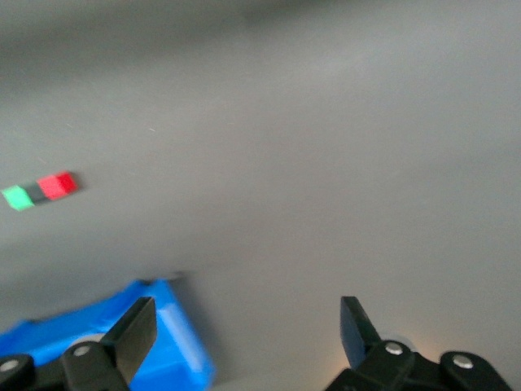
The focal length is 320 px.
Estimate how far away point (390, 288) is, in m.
0.662
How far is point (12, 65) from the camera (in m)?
0.526
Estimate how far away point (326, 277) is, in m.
0.652
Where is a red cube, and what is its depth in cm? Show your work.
Position in the image: (59, 185)
Endpoints: (54, 174), (61, 197)
Apparent size = √((61 - 54)² + (197 - 174)²) = 24 px
Actual size ≈ 4.2 cm
Depth = focal length · actual size / apparent size = 320 · 4.2 / 24 = 56.0 cm
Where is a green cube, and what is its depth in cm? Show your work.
Position in the image: (15, 195)
Endpoints: (10, 187), (24, 208)
Apparent size = √((24 - 10)² + (208 - 187)²) = 25 px
Actual size ≈ 4.8 cm
Depth = focal length · actual size / apparent size = 320 · 4.8 / 25 = 61.4 cm
